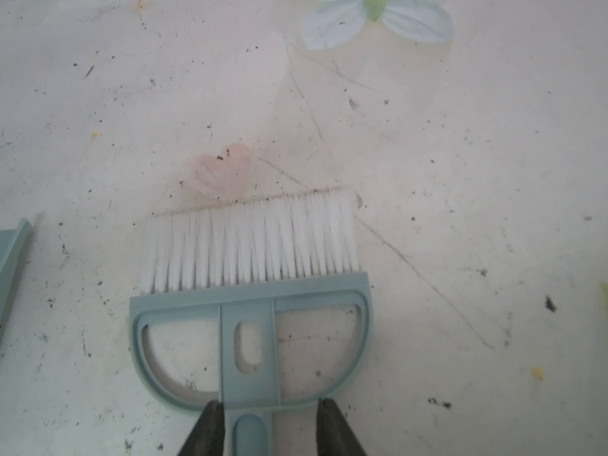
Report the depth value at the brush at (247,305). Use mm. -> Somewhere near 138 mm.
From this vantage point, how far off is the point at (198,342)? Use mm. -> 133 mm from the camera.
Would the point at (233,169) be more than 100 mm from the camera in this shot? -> Yes.
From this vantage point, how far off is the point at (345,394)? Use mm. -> About 125 mm from the camera.
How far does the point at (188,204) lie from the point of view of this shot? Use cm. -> The camera is 15.7 cm from the point at (188,204).
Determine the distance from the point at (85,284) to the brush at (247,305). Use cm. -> It comes to 8.6 cm.
